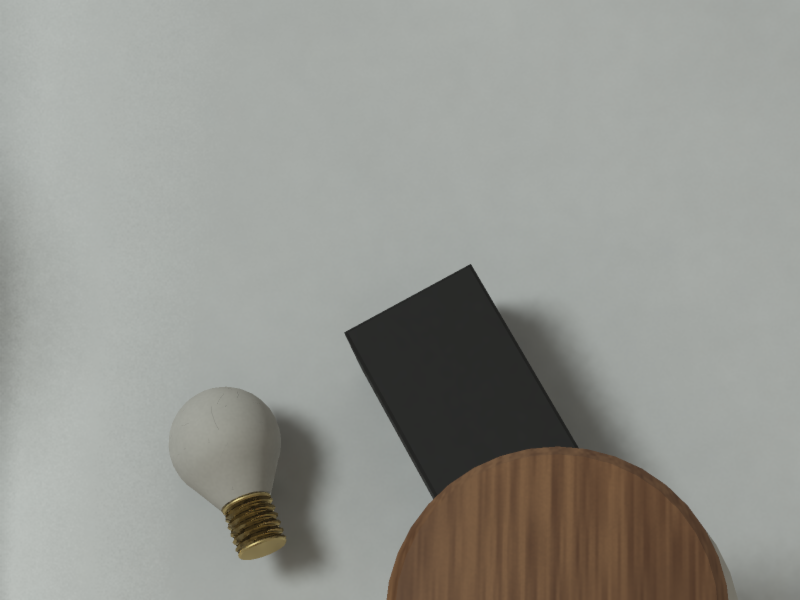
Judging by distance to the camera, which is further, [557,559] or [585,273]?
[585,273]

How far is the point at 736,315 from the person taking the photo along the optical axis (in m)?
0.48

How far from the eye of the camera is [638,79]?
0.51 m

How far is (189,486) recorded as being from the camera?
0.47 metres

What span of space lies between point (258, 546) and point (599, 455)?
11.7 cm

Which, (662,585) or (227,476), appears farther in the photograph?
(227,476)

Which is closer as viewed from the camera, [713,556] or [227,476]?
[713,556]

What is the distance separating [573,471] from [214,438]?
0.12 metres

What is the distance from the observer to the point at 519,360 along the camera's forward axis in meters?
0.46

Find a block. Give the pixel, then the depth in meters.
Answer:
(455, 380), 0.458 meters

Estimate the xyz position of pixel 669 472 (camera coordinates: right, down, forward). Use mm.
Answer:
(62, 40, 473)

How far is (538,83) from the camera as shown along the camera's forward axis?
511mm

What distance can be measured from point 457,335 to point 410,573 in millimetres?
104

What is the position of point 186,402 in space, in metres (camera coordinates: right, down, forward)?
(-0.049, 0.024, 0.474)

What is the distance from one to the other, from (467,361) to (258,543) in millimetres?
62

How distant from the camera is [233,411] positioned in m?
0.47

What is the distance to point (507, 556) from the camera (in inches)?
14.38

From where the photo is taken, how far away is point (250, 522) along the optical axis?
0.46 meters
